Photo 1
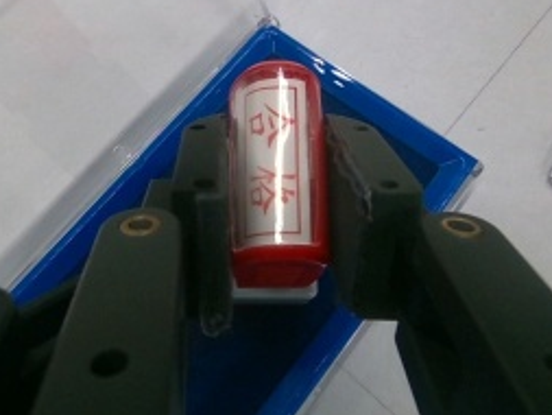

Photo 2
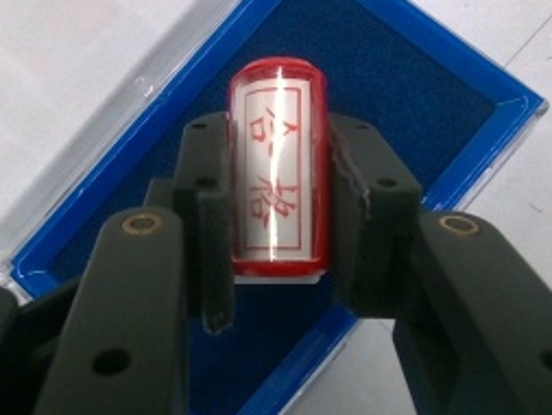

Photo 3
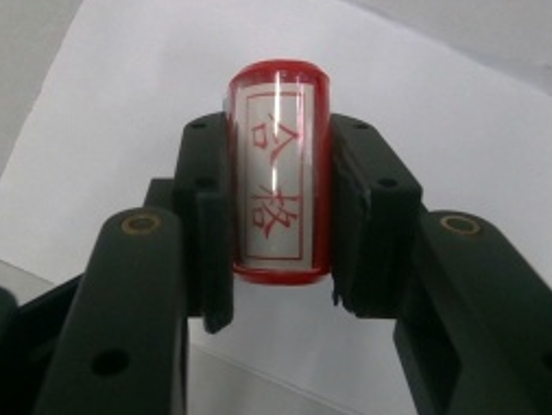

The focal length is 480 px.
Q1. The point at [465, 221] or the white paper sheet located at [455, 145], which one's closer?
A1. the point at [465, 221]

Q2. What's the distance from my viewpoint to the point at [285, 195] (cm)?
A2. 10.0 cm

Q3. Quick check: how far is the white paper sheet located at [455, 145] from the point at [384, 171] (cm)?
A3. 5.8 cm

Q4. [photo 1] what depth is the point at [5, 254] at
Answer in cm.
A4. 15.0 cm

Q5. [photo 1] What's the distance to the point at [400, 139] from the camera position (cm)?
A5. 15.1 cm

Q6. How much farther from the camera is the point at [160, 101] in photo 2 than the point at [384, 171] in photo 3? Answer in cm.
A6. 4.2 cm

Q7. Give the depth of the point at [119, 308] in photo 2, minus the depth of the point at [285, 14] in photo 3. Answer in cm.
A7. -7.3 cm

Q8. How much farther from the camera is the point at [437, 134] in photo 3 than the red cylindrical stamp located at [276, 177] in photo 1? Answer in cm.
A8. 3.6 cm

